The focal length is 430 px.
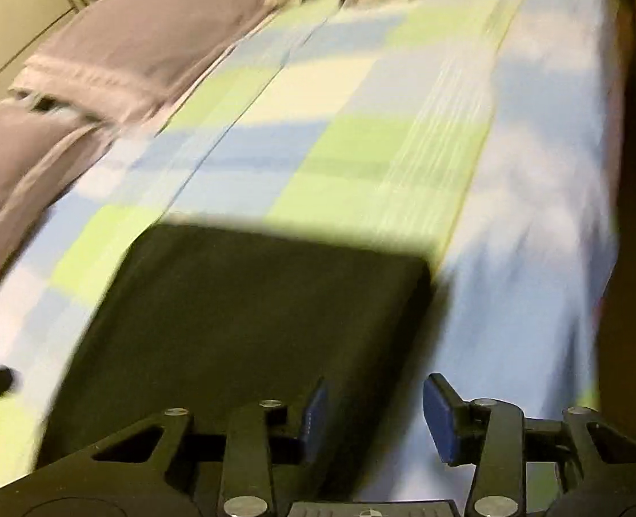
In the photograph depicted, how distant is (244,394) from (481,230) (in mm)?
184

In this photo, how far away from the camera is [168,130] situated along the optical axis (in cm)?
62.3

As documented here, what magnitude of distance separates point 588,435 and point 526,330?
173 millimetres

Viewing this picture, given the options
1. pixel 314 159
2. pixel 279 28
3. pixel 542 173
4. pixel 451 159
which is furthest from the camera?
pixel 279 28

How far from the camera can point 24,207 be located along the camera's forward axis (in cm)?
58.3

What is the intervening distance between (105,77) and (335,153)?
1.731ft

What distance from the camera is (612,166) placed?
11.85 inches

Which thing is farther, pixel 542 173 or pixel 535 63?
pixel 535 63

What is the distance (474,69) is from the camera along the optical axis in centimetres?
40.0

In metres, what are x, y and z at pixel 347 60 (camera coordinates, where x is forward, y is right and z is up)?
(0.522, 0.033, 0.261)

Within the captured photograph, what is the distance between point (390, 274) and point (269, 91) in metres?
0.41

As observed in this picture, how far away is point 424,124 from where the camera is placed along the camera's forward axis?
1.238 ft

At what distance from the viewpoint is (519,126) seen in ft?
1.07

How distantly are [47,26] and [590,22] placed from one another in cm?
226.7

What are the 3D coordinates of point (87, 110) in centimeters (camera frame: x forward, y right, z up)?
(68.7, -43.7, 27.8)

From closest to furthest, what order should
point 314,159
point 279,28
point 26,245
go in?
point 314,159 < point 26,245 < point 279,28

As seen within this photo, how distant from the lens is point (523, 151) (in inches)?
12.08

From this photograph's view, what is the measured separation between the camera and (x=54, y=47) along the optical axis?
2.280 feet

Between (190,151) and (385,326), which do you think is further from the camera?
(190,151)

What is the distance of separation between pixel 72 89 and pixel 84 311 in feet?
1.61

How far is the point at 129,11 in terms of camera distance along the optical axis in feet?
2.40

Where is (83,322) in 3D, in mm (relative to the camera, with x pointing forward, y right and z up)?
(433, -270, -68)

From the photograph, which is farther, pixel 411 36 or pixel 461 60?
pixel 411 36
